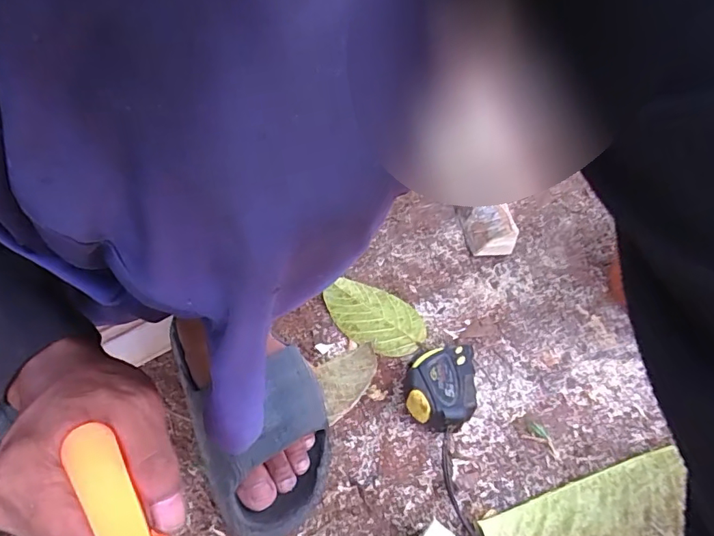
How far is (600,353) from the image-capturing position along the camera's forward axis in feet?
1.78

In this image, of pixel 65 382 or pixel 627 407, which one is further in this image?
pixel 627 407

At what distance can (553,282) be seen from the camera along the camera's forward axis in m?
0.61

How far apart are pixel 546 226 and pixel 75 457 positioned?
626 mm

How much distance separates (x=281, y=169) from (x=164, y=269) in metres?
0.10

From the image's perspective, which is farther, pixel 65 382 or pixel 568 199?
pixel 568 199

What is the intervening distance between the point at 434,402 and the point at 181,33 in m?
0.40

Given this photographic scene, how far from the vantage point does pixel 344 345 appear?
540 millimetres

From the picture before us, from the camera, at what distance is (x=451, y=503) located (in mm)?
432

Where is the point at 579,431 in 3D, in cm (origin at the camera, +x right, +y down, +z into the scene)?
(21.3, 15.7, 48.2)

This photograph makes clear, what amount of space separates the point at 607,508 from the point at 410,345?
224 millimetres

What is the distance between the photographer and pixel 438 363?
48.2 cm

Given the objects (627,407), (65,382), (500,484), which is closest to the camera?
(65,382)

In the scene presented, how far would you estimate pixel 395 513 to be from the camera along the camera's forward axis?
42.6cm

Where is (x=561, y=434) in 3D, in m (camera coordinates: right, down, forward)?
(0.194, 0.159, 0.479)

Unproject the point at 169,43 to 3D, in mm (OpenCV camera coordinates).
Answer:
(-42, -51, 109)

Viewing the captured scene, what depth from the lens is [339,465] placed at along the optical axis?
17.72 inches

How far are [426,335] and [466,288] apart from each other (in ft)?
0.29

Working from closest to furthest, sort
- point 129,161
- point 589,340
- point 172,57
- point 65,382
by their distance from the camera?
point 172,57 → point 129,161 → point 65,382 → point 589,340

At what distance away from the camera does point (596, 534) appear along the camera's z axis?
1.347 ft

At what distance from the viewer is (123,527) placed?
7.99 inches

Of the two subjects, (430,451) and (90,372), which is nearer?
(90,372)
